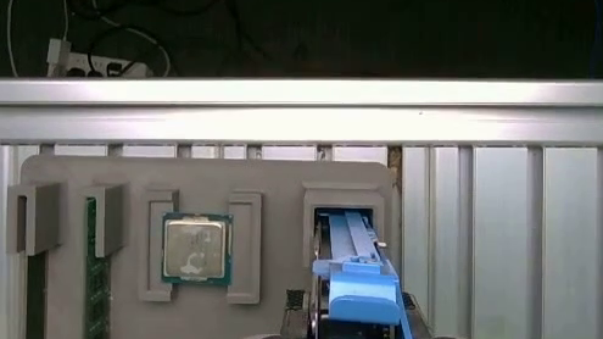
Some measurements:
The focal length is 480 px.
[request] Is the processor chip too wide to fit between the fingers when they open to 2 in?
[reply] no
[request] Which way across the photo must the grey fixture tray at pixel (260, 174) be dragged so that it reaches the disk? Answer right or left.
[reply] right
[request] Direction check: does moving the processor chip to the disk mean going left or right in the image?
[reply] right
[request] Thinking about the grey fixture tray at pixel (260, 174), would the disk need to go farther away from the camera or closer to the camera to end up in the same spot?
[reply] farther
